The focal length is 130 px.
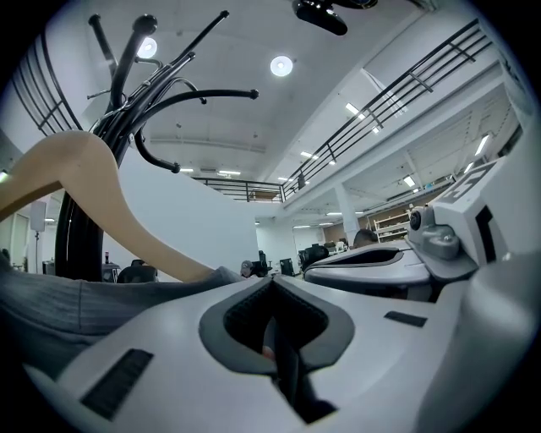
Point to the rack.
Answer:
(120, 123)

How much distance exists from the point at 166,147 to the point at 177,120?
4.619 feet

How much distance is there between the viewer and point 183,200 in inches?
79.68

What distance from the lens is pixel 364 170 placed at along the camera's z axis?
93.53 inches

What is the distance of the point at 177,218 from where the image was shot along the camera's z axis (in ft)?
6.107

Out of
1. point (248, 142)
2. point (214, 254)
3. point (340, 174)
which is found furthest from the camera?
point (248, 142)

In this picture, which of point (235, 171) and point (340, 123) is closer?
point (340, 123)

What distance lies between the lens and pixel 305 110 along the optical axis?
3.591 metres

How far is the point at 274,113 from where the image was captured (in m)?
3.785

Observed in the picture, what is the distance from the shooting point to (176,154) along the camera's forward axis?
14.887 ft

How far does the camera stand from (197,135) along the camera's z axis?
4215 millimetres

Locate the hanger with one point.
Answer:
(94, 195)

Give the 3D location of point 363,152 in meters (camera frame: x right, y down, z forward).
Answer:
(1.951, -1.335, 2.203)

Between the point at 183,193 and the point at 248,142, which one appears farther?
the point at 248,142

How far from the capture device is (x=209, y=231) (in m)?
2.074

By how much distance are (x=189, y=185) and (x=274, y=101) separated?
3771mm

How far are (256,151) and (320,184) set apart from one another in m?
3.348

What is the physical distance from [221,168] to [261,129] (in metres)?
2.793

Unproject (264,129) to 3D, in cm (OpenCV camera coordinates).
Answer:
(-26.3, -333.5, 441.6)
